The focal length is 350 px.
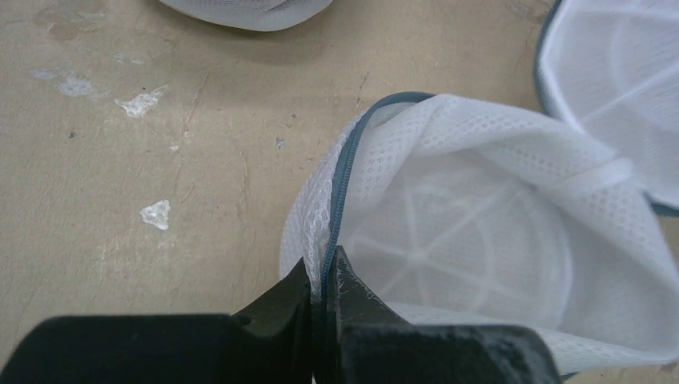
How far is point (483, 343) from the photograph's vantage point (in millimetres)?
33

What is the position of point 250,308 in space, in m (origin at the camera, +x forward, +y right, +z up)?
(0.086, -0.024, -0.028)

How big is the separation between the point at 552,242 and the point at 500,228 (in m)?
0.03

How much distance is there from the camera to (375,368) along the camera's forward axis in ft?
0.10

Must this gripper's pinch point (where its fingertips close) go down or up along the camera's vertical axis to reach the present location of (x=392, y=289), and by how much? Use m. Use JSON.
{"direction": "down", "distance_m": 0.033}

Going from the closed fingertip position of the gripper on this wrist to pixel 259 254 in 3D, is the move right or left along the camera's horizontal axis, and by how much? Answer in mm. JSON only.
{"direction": "left", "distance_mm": 44}

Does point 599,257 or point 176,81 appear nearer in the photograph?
point 599,257

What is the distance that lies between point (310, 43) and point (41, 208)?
0.19 meters

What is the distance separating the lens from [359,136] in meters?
0.15

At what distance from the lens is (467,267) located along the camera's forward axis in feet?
0.71

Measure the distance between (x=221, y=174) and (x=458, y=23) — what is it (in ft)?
0.72

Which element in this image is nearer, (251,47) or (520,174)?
(520,174)

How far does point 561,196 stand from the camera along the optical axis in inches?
7.11

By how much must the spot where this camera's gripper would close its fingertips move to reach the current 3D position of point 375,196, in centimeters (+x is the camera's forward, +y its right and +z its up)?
(0.4, 2.1, 2.4)

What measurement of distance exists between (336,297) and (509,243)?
0.16 m

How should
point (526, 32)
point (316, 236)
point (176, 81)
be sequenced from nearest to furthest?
point (316, 236) → point (176, 81) → point (526, 32)

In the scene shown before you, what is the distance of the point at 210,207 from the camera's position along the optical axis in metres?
0.21

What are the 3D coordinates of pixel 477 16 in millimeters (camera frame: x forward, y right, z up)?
(283, 110, 149)

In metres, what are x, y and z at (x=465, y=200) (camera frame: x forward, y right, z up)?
(0.213, 0.075, -0.003)

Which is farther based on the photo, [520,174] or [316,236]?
[520,174]

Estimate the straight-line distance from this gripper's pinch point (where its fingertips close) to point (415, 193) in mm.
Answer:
83

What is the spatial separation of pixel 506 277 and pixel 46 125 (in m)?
0.29

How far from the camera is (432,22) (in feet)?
0.89

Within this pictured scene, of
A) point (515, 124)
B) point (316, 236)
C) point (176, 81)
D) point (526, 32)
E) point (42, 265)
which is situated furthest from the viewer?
point (526, 32)

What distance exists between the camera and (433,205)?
21.2 centimetres

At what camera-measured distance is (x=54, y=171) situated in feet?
0.63

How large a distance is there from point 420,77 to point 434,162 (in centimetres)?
9.3
